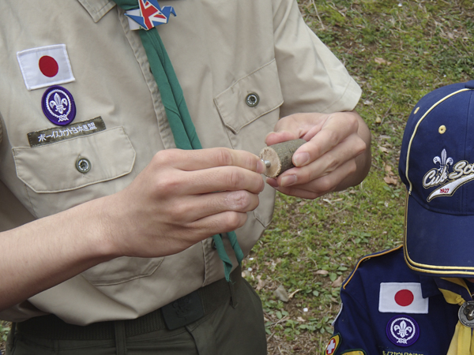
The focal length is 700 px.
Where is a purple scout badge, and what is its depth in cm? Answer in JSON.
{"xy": [58, 106], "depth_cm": 73.5}
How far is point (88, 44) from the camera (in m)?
0.743
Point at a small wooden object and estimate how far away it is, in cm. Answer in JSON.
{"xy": [280, 156], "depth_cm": 77.8}
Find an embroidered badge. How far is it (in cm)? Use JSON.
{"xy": [65, 132], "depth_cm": 74.7}
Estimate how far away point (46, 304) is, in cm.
76.7
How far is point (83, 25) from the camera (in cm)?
73.6
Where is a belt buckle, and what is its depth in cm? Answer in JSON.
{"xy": [182, 311], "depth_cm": 83.4}
